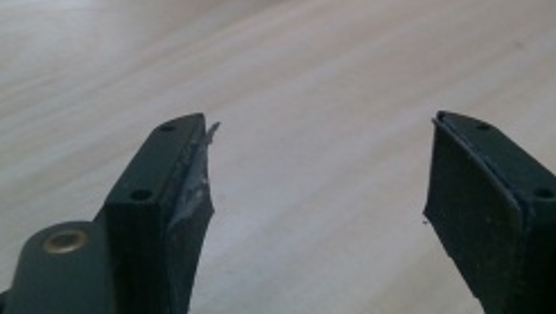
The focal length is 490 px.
[request] How much farther from the viewer is the spot at pixel (333, 272) than the spot at pixel (482, 238) (centimetres)?
[reply] 7.7 centimeters
[request] Estimate how far from the lens the spot at pixel (398, 294) is. Measure in centimetres.
[reply] 16.2 centimeters
[request] How far do you reckon the spot at pixel (423, 77) is from the spot at pixel (462, 245) (centimetres)?
[reply] 13.9 centimeters
[request] Estimate the camera's range to the spot at pixel (175, 3). Measure in centimetres.
[reply] 20.5 centimeters
[request] In this picture, how far from the camera is the spot at pixel (423, 77) (centimetres)?
[reply] 21.6 centimeters
[request] Distance of the spot at pixel (462, 245) from the lens (centimetres)?
[reply] 9.1 centimeters
